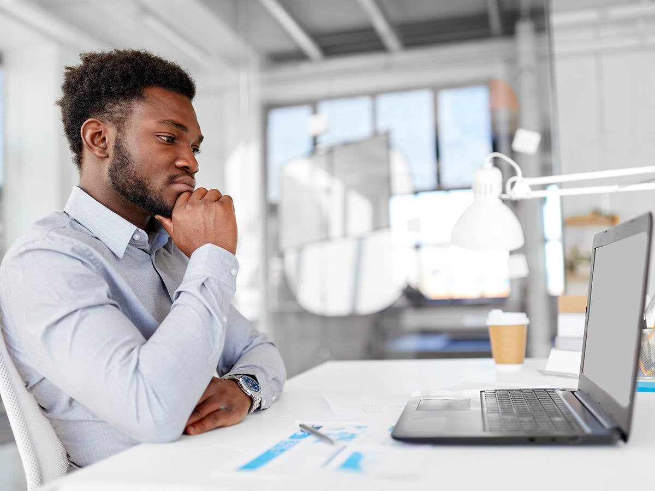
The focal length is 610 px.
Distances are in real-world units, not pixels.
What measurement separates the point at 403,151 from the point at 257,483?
2.82 meters

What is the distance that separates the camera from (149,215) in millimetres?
1417

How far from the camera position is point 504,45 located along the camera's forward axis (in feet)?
10.9

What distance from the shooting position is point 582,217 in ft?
10.2

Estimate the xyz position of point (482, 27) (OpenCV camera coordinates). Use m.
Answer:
(0.85, -1.20, 3.37)

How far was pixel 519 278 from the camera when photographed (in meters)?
3.16

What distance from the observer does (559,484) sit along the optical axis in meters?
0.69

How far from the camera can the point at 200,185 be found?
3.54 meters

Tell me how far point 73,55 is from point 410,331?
7.12 feet

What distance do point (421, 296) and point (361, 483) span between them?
2.64 meters

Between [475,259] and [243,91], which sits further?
[243,91]

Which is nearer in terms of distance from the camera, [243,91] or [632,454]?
[632,454]

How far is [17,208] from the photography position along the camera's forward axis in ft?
8.58

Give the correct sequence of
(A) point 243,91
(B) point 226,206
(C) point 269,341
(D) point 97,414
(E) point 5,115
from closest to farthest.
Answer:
(D) point 97,414 → (B) point 226,206 → (C) point 269,341 → (E) point 5,115 → (A) point 243,91

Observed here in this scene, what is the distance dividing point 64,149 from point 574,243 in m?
2.47

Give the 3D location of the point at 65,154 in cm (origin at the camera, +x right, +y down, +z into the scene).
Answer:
(-115, -40, 269)

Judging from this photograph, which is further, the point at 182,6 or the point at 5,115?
the point at 182,6

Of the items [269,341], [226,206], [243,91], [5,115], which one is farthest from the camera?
[243,91]

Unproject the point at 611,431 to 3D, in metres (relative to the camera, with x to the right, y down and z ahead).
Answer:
(0.38, 0.25, 0.81)

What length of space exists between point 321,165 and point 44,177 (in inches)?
60.1

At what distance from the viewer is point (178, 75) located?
1527 millimetres

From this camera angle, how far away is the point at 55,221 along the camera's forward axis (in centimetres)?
126

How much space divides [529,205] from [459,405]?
2.25m
